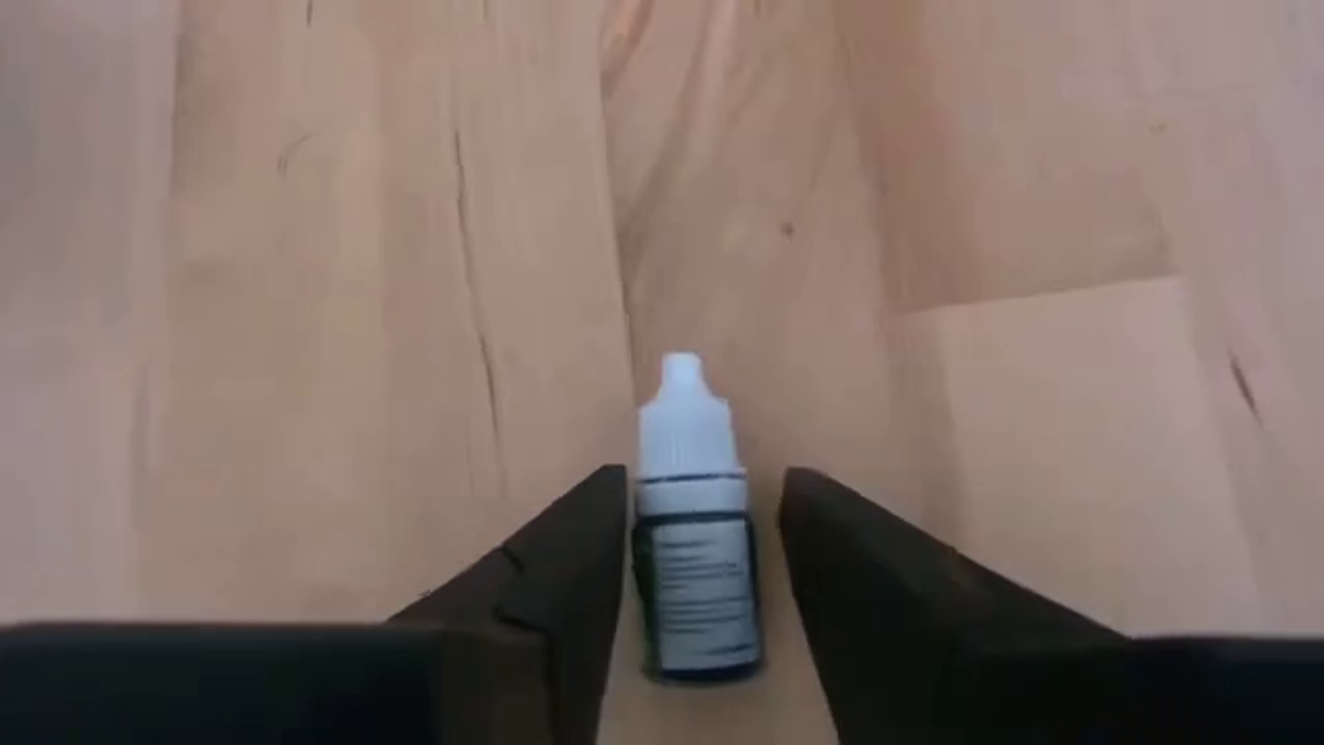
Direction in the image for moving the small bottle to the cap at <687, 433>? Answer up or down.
Up
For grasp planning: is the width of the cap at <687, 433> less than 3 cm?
Yes
